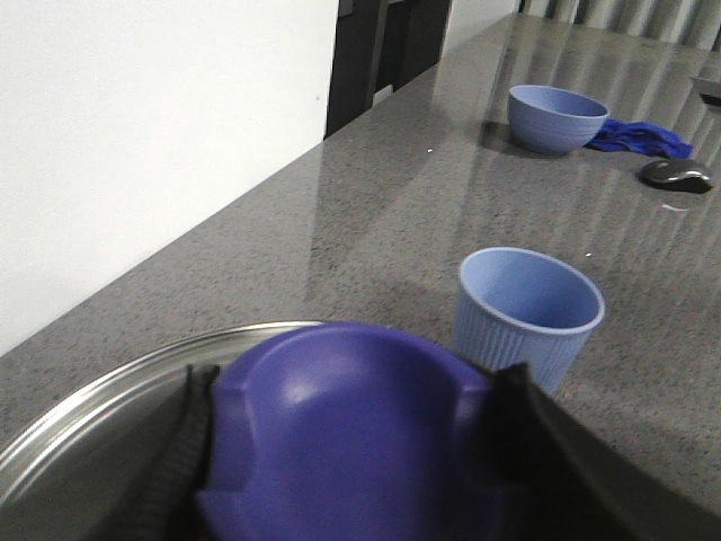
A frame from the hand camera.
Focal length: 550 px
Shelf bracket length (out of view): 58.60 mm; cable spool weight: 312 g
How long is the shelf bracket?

The shelf bracket is 58.60 mm long.

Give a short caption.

Gripper at a purple object on a speckled countertop

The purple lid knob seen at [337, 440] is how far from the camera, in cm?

The purple lid knob seen at [337, 440] is at a depth of 11.0cm.

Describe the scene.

A blurry purple object fills the foreground between dark gripper fingers, with a round metallic rim behind it. A light blue cup and a light blue bowl stand on a grey speckled surface, with a blue cloth and a dark rounded object farther back. A plain white surface is at the upper left.

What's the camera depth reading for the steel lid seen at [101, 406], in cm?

The scene depth at the steel lid seen at [101, 406] is 20.6cm.

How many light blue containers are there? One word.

Two

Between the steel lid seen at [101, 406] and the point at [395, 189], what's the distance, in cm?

The actual distance between the steel lid seen at [101, 406] and the point at [395, 189] is close to 49.6cm.

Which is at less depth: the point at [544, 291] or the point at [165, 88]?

Of the two, the point at [544, 291] and the point at [165, 88], the one nearest the camera is the point at [544, 291].

